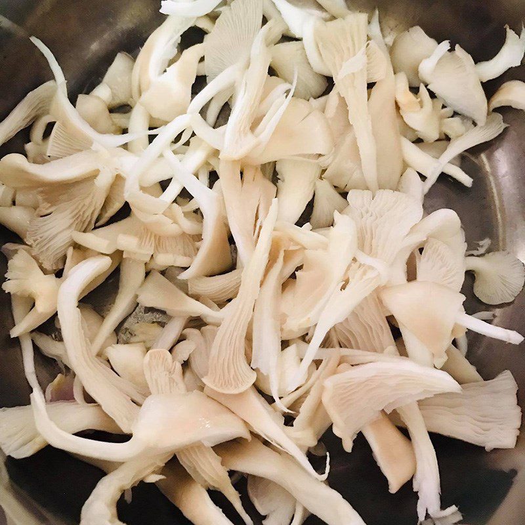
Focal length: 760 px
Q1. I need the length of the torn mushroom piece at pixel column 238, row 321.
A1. It's about 8.0 cm long.

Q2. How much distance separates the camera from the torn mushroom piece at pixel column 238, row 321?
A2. Somewhere near 30.7 cm.

